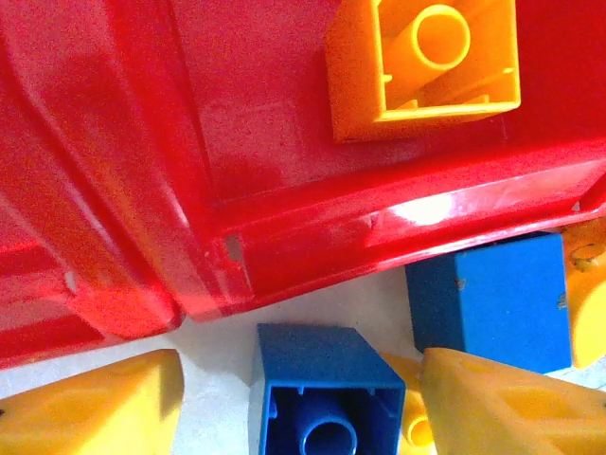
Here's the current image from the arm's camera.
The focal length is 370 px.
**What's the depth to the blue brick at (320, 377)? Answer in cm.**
8 centimetres.

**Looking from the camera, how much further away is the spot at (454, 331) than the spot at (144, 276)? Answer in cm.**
4 centimetres.

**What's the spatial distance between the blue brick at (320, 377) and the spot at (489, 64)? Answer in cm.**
8 centimetres.

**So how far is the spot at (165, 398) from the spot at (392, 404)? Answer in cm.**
5 centimetres.

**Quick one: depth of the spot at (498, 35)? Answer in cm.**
8 centimetres.

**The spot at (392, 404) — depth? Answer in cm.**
8 centimetres.

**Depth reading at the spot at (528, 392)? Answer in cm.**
7 centimetres.

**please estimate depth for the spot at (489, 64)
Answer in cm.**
8 centimetres.

